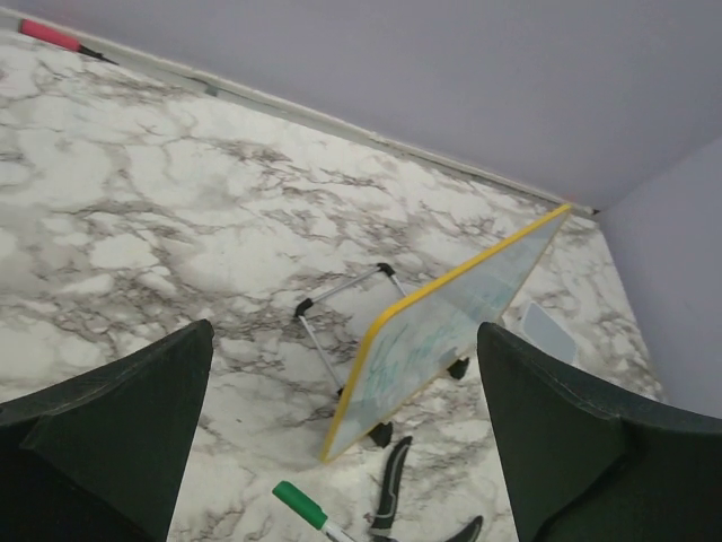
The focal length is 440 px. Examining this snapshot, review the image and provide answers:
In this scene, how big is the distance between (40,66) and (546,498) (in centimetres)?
60.7

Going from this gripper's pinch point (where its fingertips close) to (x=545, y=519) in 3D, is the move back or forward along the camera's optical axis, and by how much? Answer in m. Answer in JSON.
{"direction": "back", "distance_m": 0.054}

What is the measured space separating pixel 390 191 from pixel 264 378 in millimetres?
339

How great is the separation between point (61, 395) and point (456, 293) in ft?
0.956

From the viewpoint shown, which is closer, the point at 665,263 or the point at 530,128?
the point at 530,128

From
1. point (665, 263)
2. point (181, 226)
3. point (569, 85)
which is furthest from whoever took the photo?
point (665, 263)

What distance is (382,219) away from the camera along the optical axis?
612 millimetres

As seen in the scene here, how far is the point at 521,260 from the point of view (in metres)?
0.435

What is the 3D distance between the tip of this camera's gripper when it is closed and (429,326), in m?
0.212

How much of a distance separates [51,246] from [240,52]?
0.338m

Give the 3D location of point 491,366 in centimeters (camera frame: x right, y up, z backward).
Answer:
(3.8, -2.7, -13.4)

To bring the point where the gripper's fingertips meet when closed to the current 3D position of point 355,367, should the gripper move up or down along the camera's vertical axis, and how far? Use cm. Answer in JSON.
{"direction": "down", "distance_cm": 4.2}

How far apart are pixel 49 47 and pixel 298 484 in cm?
53.8

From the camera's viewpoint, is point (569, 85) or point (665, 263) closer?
point (569, 85)

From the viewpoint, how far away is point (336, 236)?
1.837 ft

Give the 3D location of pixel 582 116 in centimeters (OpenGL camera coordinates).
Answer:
(35.3, 25.8, -70.9)

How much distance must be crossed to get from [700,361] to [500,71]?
58.5 cm

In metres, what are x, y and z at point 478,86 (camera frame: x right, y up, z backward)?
(0.167, 0.278, -0.645)

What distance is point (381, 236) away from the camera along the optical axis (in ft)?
1.960

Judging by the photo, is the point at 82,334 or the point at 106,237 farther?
the point at 106,237

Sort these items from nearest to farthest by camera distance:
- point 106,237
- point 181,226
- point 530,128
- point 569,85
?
point 106,237, point 181,226, point 569,85, point 530,128

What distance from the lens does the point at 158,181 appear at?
476mm

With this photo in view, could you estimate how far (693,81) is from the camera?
661mm

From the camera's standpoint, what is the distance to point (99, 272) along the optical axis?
40.5 cm

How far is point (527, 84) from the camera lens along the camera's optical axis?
0.645 metres

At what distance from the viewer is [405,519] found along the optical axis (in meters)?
0.437

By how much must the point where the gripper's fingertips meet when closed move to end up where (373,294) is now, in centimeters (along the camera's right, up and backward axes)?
(1.8, -0.3, -39.7)
